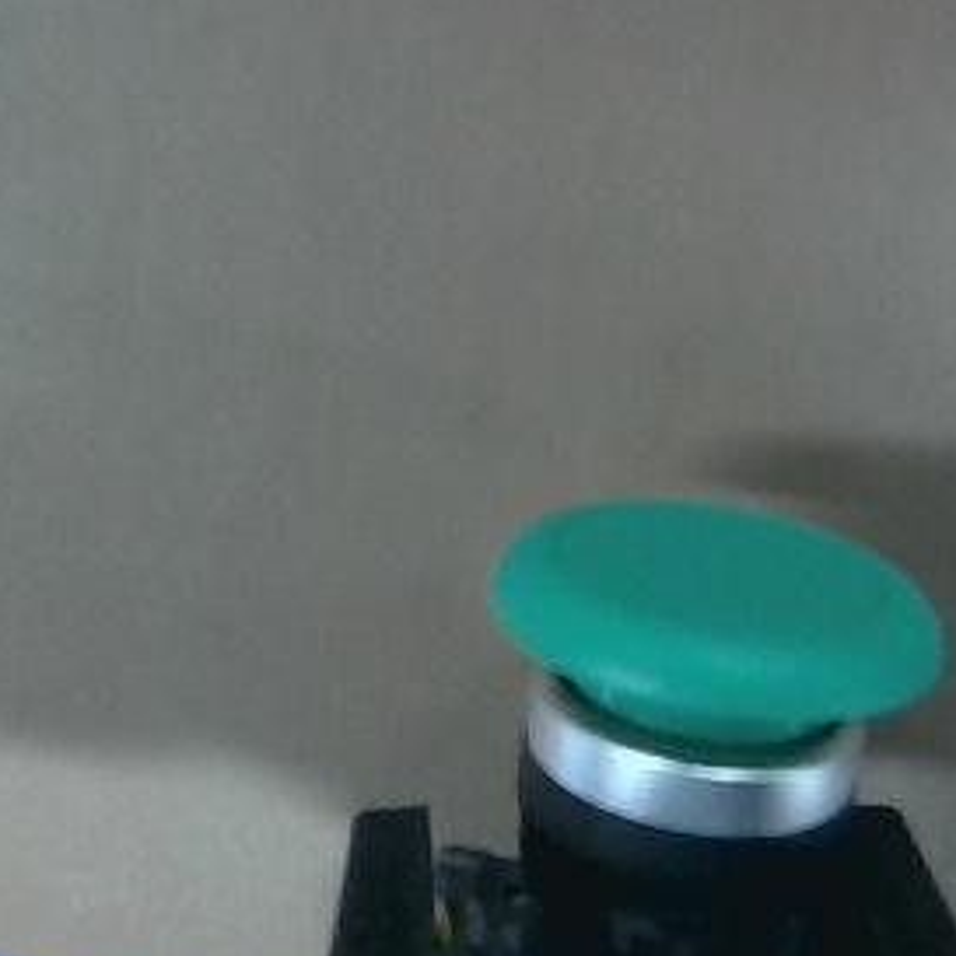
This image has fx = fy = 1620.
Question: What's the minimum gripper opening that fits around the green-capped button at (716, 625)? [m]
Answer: 0.040 m, roughly.

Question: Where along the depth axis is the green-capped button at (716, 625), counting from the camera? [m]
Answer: Close to 0.143 m.

